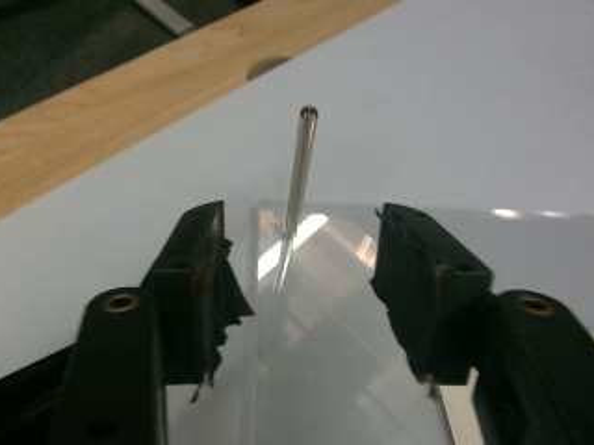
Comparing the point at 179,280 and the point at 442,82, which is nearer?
the point at 179,280

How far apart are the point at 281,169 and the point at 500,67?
0.179 metres

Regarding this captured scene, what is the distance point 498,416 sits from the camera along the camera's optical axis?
6.9cm

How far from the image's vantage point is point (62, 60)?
49.81 inches

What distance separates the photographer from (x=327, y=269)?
0.587 ft

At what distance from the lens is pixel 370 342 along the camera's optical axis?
0.163m

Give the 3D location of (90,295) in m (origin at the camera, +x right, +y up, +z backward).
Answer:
(-0.085, -0.030, -0.160)

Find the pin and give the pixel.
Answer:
(297, 190)

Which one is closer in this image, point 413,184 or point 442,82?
point 413,184

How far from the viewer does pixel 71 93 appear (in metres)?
0.255

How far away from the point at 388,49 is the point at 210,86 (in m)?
0.125

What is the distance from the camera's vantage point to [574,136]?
24.7cm

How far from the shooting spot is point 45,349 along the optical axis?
146mm

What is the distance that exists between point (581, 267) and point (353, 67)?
169 millimetres

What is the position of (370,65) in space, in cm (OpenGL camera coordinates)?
(4.7, 10.3, -26.8)

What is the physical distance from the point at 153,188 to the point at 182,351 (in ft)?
0.439

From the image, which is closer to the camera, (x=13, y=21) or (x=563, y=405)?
(x=563, y=405)

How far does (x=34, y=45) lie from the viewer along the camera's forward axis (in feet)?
4.238
